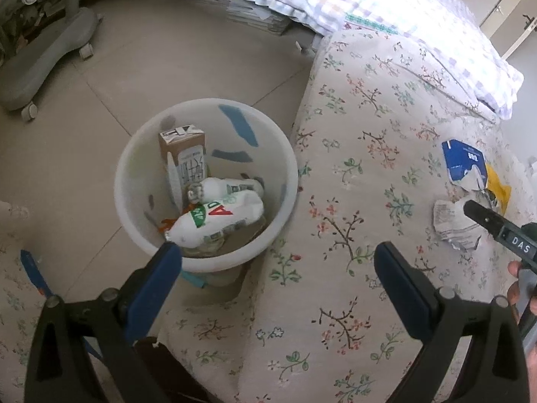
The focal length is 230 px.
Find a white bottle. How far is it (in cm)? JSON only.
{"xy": [211, 221], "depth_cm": 23.9}
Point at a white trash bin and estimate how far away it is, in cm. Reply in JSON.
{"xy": [245, 143], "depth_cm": 30.0}
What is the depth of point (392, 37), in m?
0.36
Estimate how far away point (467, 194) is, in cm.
27.6
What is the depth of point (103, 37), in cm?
63.5
